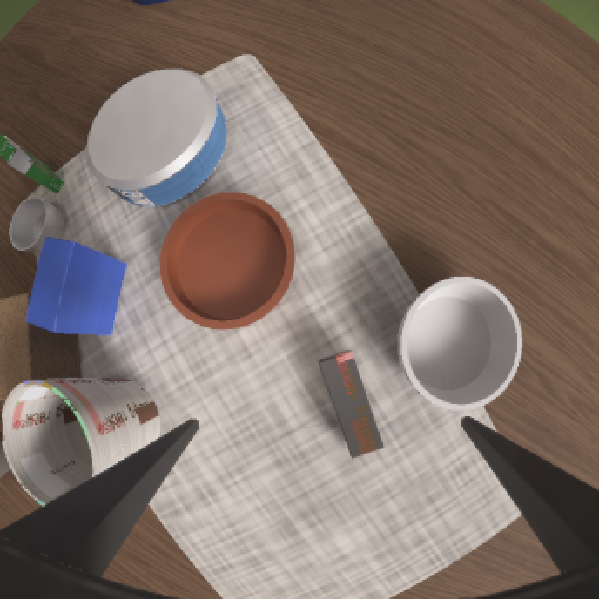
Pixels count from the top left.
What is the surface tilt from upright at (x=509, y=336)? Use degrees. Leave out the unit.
9

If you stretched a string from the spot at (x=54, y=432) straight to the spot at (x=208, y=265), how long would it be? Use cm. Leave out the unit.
12.8

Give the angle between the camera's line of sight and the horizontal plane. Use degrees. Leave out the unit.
83

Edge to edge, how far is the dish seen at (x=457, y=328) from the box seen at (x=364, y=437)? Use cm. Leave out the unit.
2.1

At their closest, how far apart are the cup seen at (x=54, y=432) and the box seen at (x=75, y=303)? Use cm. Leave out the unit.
2.2

